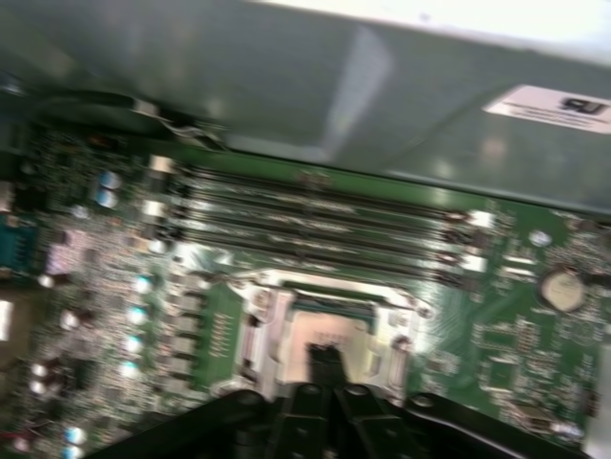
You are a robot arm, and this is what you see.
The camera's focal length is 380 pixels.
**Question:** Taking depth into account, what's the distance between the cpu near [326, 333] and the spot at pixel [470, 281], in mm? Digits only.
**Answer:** 72

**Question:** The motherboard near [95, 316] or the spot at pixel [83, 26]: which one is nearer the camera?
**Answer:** spot at pixel [83, 26]

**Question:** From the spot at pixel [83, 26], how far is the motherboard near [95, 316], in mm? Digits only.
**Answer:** 145

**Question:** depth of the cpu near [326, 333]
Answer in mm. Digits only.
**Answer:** 185

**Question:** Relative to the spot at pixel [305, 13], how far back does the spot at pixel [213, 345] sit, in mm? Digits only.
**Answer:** 124

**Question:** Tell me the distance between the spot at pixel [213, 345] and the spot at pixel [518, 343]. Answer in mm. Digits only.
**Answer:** 159

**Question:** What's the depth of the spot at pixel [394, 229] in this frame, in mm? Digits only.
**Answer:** 191

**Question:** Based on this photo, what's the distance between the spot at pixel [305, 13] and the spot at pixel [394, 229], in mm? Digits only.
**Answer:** 136

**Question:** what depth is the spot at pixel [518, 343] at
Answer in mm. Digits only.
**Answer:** 196

